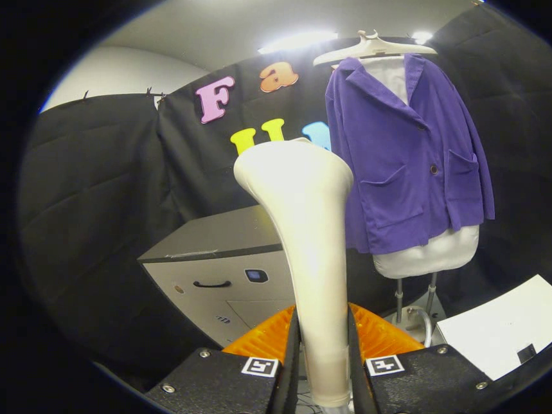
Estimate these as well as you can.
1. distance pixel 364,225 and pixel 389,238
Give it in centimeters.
It comes to 7.7 centimeters.
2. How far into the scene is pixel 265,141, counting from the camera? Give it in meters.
Depth: 1.021 meters.
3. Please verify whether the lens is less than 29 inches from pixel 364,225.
yes
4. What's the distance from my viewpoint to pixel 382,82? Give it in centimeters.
Maybe 35.3 centimeters.
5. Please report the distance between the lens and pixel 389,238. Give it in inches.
16.5 inches.
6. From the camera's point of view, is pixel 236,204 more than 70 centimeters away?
yes
